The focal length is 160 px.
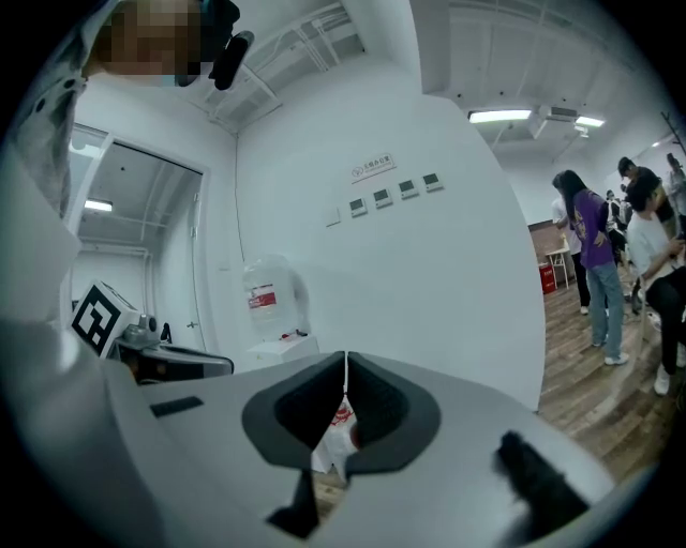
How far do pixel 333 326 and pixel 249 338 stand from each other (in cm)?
75.1

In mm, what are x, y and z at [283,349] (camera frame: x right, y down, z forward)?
(-287, 354, 690)

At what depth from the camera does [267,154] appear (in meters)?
1.15

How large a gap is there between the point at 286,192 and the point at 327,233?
0.48m

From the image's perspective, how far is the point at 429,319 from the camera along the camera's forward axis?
2.255 ft

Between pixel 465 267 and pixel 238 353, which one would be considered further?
pixel 238 353

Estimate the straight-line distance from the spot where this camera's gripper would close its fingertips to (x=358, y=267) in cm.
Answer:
72.7

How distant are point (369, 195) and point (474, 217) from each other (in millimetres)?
535

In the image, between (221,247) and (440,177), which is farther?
(221,247)

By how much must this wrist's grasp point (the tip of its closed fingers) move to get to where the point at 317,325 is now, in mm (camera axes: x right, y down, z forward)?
(-150, 249, 799)

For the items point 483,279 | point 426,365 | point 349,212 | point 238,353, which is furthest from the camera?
point 238,353

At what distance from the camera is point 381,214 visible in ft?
2.57

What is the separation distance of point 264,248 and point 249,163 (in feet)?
3.16

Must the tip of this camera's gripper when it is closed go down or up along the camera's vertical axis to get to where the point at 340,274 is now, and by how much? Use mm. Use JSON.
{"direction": "up", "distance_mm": 49}

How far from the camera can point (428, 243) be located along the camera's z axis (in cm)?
69.8

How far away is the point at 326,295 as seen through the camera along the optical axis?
2.917 feet

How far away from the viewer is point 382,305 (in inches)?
30.42

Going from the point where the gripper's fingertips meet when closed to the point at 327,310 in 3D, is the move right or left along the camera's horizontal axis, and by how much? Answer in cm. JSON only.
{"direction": "left", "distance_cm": 9.0}

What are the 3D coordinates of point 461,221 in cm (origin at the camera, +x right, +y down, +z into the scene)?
(54.1, -24.7, 63.9)

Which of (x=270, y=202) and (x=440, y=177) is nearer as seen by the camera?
(x=440, y=177)

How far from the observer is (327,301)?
885 mm

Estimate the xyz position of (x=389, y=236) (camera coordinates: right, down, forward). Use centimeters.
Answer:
(21.9, -18.6, 76.7)

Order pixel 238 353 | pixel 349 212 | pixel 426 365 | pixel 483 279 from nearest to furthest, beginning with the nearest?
pixel 483 279, pixel 426 365, pixel 349 212, pixel 238 353

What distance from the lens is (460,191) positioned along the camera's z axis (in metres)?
0.64

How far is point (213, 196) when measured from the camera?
1.18 m

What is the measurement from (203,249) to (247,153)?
1079 millimetres

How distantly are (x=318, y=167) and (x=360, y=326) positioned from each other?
100.8 cm
